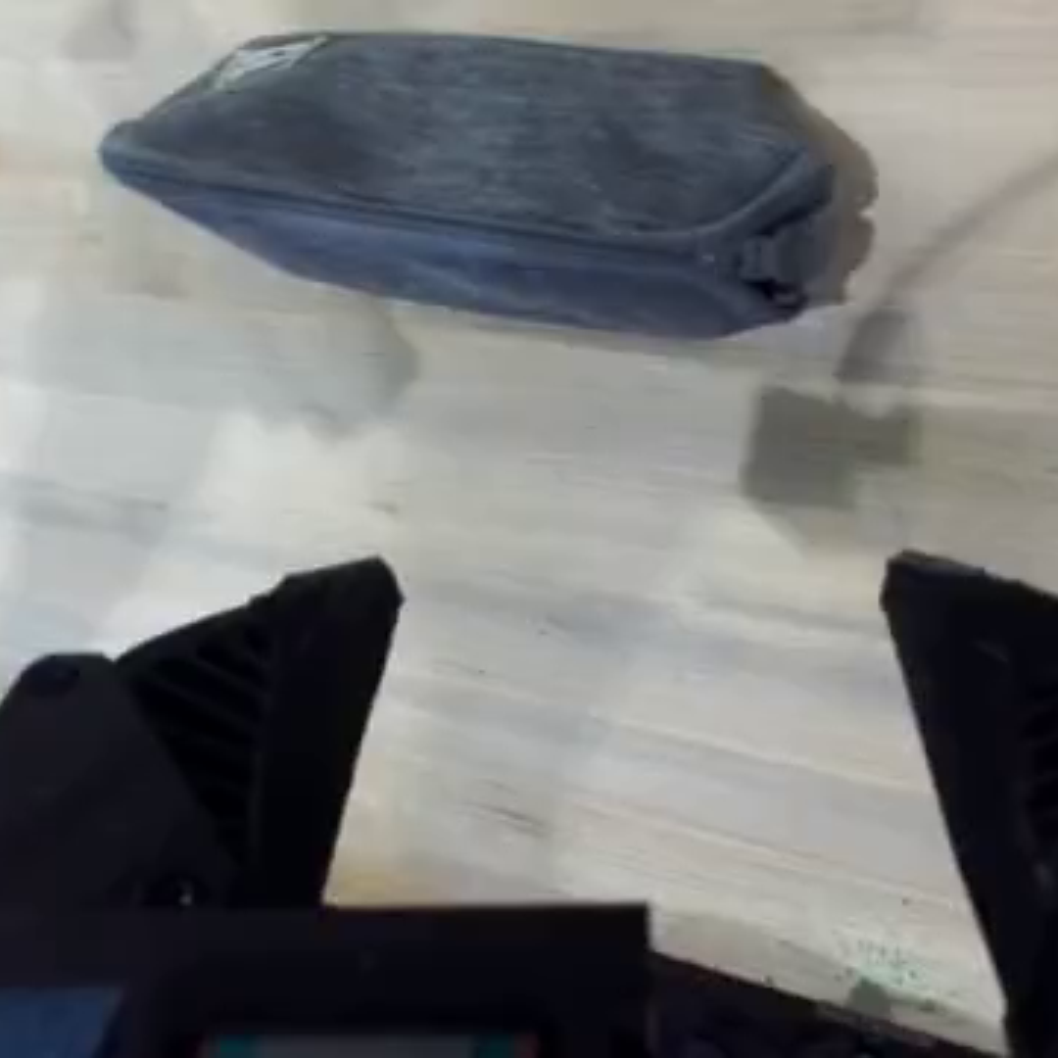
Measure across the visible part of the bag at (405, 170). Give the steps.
Real size ≈ 21.9 cm
Endpoints: (104, 142), (827, 210)
Size in pixels = √((827 − 104)² + (210 − 142)²) = 726 px
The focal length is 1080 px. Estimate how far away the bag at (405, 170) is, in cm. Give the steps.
Depth = focal length × real size / size in pixels = 1080 × 21.9 / 726 = 32.6 cm
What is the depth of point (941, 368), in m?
0.348
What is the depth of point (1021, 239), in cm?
33.0
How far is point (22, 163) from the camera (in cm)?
45.7
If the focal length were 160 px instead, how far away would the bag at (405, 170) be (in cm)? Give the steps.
Depth = focal length × real size / size in pixels = 160 × 21.9 / 726 = 4.8 cm
